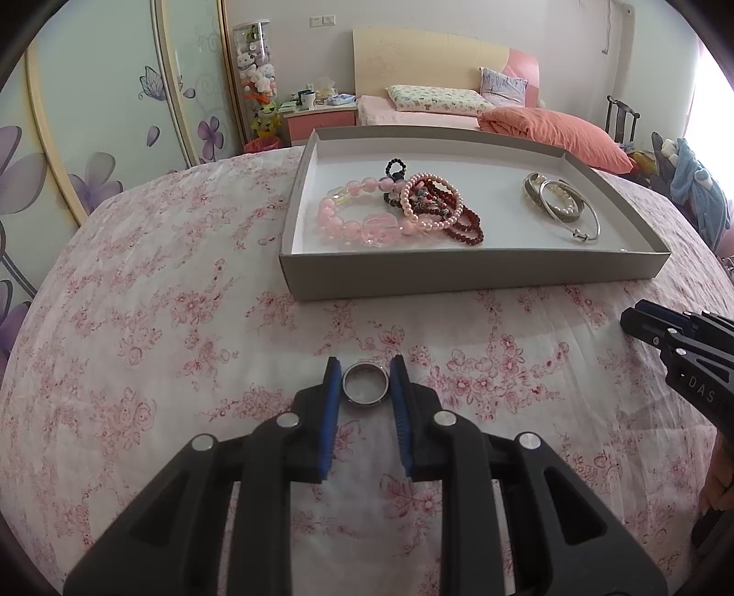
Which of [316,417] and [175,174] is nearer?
[316,417]

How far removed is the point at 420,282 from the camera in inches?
5.84

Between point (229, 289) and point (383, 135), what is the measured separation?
228 millimetres

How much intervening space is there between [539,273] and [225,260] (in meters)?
0.21

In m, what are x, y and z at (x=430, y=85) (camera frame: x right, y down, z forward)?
(0.473, -1.559, 1.587)

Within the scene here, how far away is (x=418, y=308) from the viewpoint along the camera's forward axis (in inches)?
6.04

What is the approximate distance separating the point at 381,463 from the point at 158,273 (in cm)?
20.6

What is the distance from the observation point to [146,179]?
0.82m

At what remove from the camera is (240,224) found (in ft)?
0.69

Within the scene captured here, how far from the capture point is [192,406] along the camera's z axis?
0.12m

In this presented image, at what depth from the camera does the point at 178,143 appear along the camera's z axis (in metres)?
1.01

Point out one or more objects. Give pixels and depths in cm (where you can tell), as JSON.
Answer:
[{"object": "grey tray", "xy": [473, 273], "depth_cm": 14.5}, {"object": "pink floral cloth", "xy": [161, 321], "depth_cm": 14.9}, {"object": "silver ring", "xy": [366, 390]}]

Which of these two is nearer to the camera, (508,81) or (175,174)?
(175,174)

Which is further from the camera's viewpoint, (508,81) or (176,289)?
(508,81)

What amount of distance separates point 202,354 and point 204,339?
1.0 centimetres

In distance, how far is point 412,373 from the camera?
0.423 ft

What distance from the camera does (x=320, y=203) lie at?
199 mm

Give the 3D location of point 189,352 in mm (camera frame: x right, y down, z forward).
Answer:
(-101, 31, 136)
